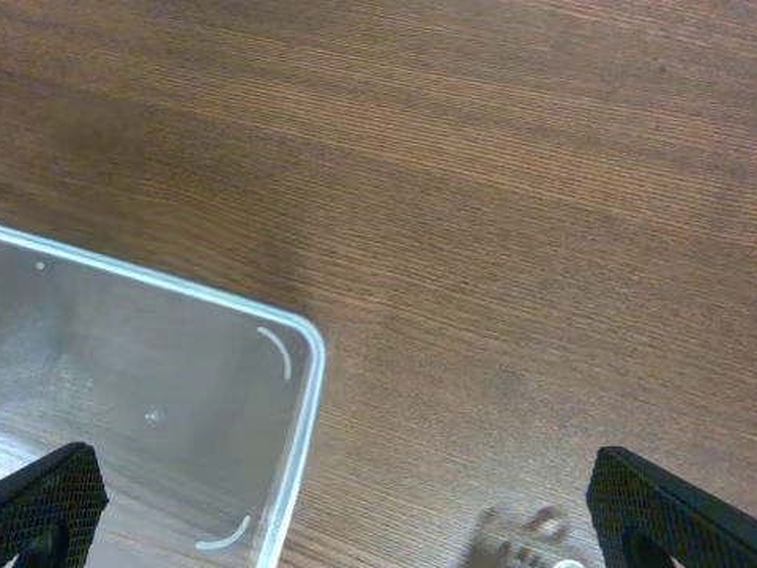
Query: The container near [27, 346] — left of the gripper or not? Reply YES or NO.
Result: YES.
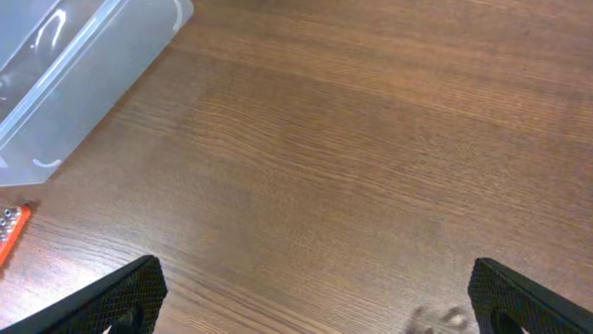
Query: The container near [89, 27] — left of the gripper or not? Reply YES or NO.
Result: YES.
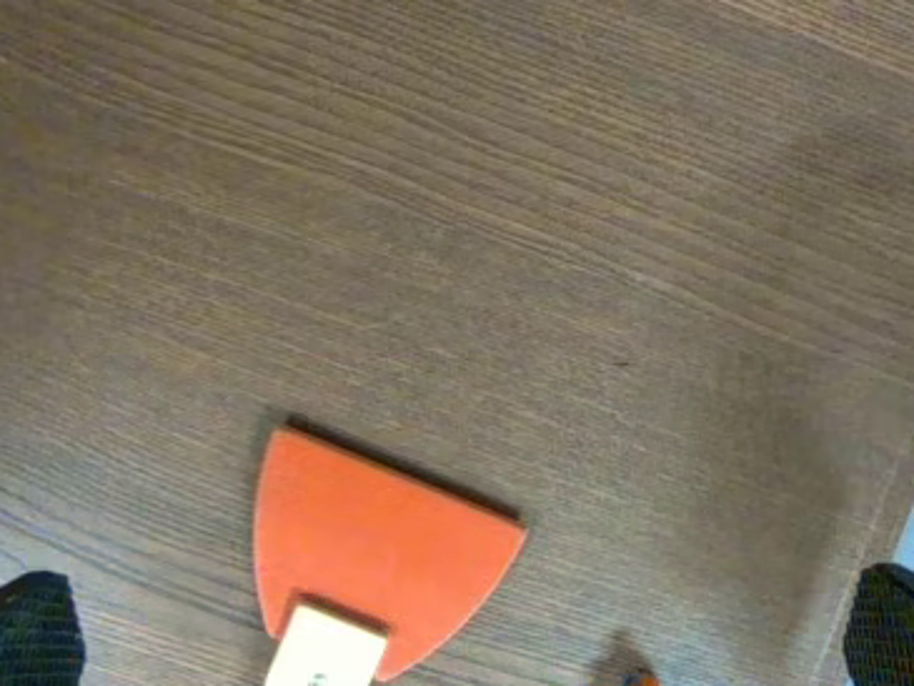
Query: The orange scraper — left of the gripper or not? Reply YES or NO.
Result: YES.
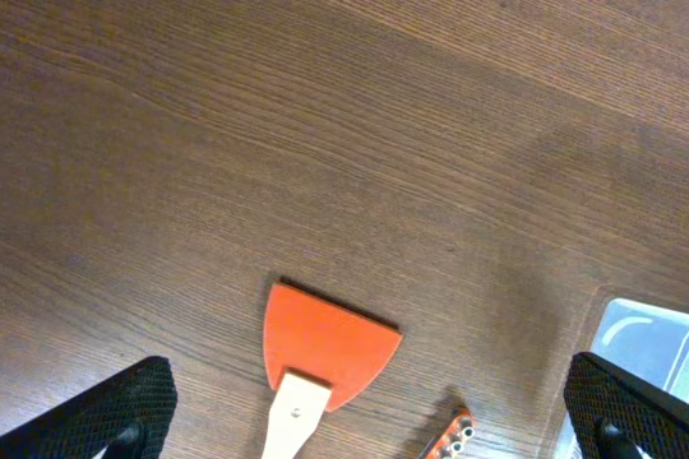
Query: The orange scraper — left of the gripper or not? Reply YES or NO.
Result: YES.
